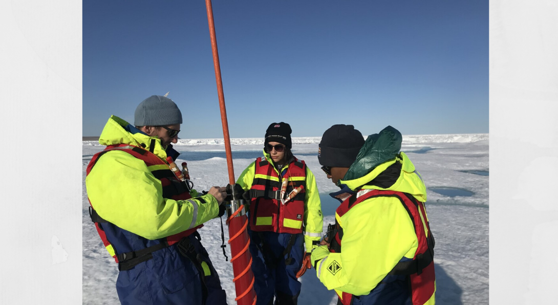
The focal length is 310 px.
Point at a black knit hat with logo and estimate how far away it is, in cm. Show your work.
Position in the image: (340, 146)
Endpoints: (320, 163), (358, 130)
Span in the image = sqrt((358 - 320)^2 + (163 - 130)^2) = 50 px
Physical span: about 26.2 cm
Depth = focal length * physical span / span in the image = 310 * 26.2 / 50 = 162.4 cm
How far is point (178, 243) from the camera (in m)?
1.522
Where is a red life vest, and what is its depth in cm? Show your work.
Position in the image: (168, 193)
Endpoints: (130, 266), (147, 150)
Span in the image = sqrt((147 - 130)^2 + (266 - 150)^2) = 117 px
Physical span: about 56.3 cm
Depth = focal length * physical span / span in the image = 310 * 56.3 / 117 = 149.2 cm
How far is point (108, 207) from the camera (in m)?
1.269
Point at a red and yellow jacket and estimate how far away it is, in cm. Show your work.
Position in the image: (140, 193)
Endpoints: (99, 140), (177, 240)
Span in the image = sqrt((177 - 99)^2 + (240 - 140)^2) = 127 px
Physical span: about 54.7 cm
Depth = focal length * physical span / span in the image = 310 * 54.7 / 127 = 133.5 cm
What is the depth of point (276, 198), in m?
2.303
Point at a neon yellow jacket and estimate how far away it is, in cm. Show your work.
Position in the image: (373, 234)
Endpoints: (339, 293), (413, 166)
Span in the image = sqrt((413 - 339)^2 + (293 - 166)^2) = 147 px
Physical span: about 55.6 cm
Depth = focal length * physical span / span in the image = 310 * 55.6 / 147 = 117.3 cm
